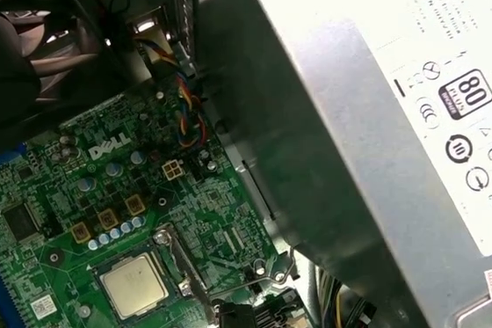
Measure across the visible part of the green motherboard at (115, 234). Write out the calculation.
True size ≈ 16.0 cm
Edge pixels: (8, 292), (235, 170)
Size in pixels = √((235 - 8)² + (292 - 170)²) = 258 px
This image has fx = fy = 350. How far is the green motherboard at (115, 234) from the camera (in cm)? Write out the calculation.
Depth = focal length × true size / size in pixels = 350 × 16.0 / 258 = 21.7 cm
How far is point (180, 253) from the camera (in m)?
0.216
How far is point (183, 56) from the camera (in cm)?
22.9
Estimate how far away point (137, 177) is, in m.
0.218
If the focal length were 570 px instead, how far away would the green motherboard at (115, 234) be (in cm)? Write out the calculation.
Depth = focal length × true size / size in pixels = 570 × 16.0 / 258 = 35.3 cm
